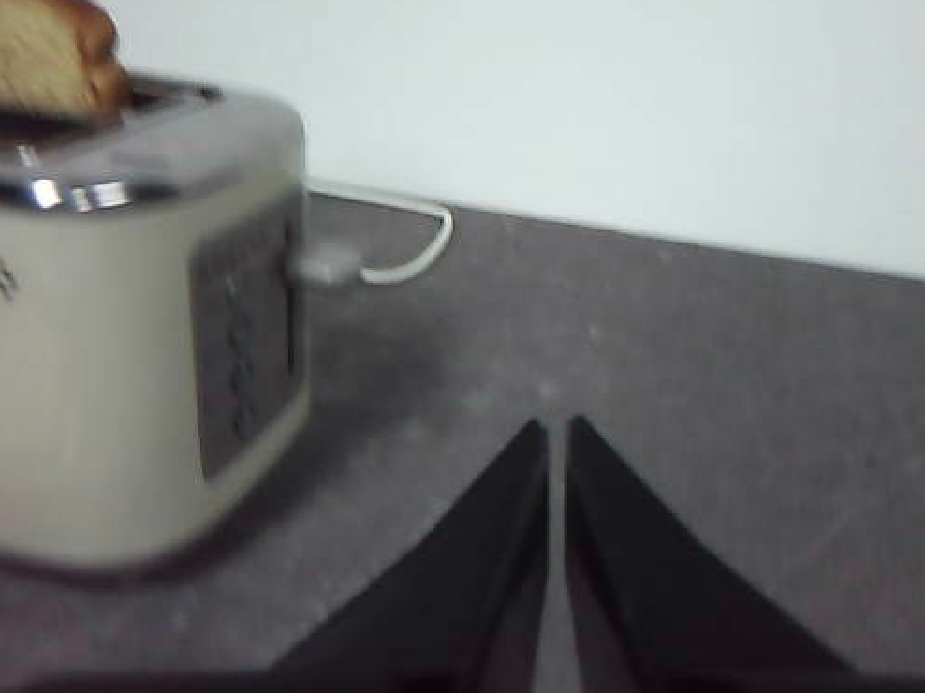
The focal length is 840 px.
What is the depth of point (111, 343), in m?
0.295
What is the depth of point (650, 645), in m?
0.069
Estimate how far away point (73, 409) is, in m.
0.302
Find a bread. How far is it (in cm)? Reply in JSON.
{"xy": [27, 45], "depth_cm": 36.6}
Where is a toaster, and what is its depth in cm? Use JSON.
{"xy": [122, 300], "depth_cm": 29.1}
